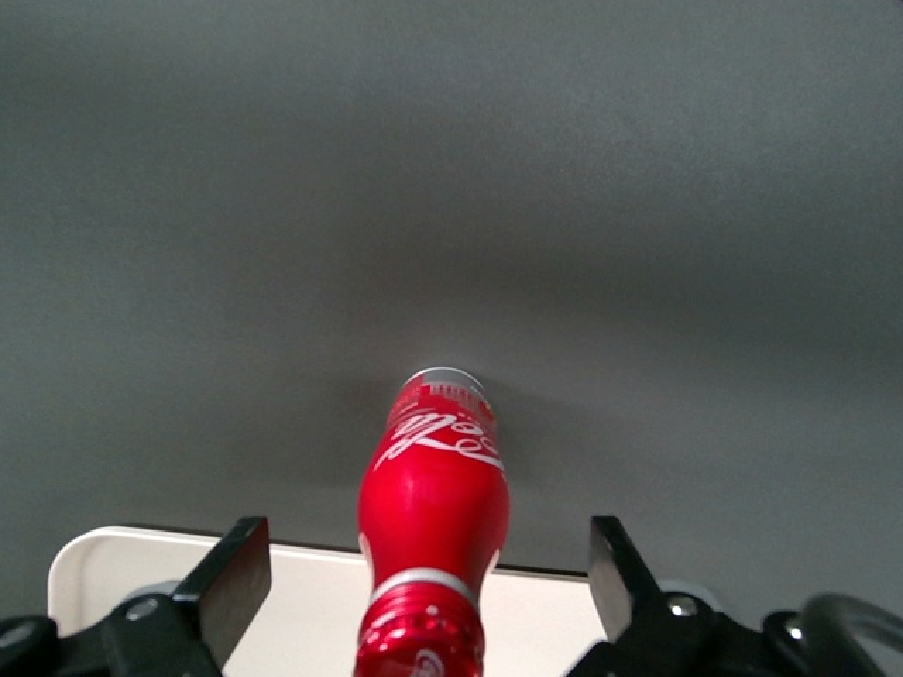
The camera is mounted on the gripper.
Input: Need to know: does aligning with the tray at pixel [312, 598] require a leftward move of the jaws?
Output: yes
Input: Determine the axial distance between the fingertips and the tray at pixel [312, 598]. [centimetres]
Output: 12.9 cm
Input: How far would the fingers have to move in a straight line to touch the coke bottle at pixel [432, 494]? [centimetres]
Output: 1.2 cm
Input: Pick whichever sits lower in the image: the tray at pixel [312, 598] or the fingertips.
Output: the tray at pixel [312, 598]
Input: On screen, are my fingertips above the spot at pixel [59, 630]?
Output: yes
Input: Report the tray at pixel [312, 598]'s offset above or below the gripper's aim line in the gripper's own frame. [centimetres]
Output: 10.7 cm down
